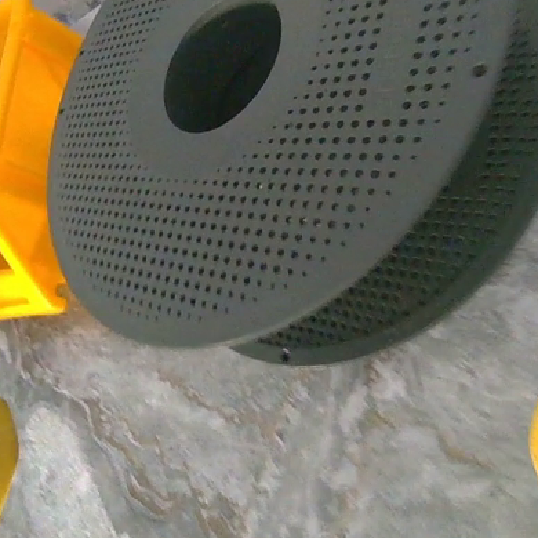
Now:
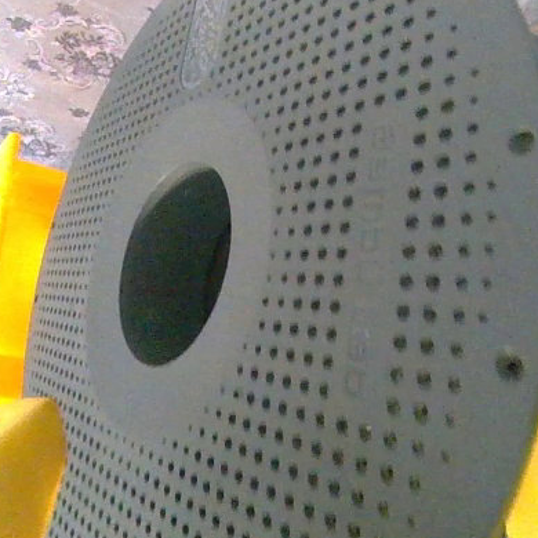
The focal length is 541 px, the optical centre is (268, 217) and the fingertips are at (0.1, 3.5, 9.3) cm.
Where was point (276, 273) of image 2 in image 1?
[324, 50]
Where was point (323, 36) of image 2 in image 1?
out of view
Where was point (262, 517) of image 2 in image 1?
[307, 187]
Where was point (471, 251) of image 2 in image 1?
[464, 18]
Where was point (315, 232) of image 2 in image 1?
[356, 21]
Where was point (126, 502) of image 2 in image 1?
[180, 217]
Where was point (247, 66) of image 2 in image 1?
out of view
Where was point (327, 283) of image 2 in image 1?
[364, 49]
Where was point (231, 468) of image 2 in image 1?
[281, 168]
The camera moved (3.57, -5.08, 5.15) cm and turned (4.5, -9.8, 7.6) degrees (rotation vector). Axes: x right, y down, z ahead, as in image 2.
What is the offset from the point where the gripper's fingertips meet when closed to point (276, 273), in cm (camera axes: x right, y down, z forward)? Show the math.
Same point in image 1: (324, 50)
Lens distortion: small
Without the rotation = (324, 50) rotated by (-4.5, 9.8, -7.6) degrees = (397, 79)
Parallax in y = 79 - 273 = -194 px
Pixels from centre = 79 - 217 = -138 px
Depth = (focal length · move down - pixels from centre · move ahead) / parallax = (541 · (-5.08) - (-138) · 5.15) / (-194) = (-2748.28 - (-710.7)) / (-194) = -2037.58 / (-194) = 10.5 cm
Right of the camera = (x - centre x) · depth / focal length = (276 - 268) · 10.5 / 541 = 0.2 cm
Down from the camera = (y - centre y) · depth / focal length = (273 - 217) · 10.5 / 541 = 1.1 cm
Offset = (right, down, depth) - fingertips = (0.2, 1.1, 10.5) - (0.1, 3.5, 9.3) = (0.1, -2.4, 1.2) cm
Between the fingers? no
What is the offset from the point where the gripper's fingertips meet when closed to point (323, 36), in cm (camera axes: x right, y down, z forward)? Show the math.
Same point in image 1: out of view, so can't triangulate
Depth by eye ≈ 11.3 cm
Right of the camera = (x - centre x) · depth / focal length = (323 - 268) · 11.3 / 541 = 1.1 cm
Down from the camera = (y - centre y) · depth / focal length = (36 - 217) · 11.3 / 541 = -3.8 cm
Offset = (right, down, depth) - fingertips = (1.1, -3.8, 11.3) - (0.1, 3.5, 9.3) = (1.0, -7.3, 2.0) cm
Between the fingers? no
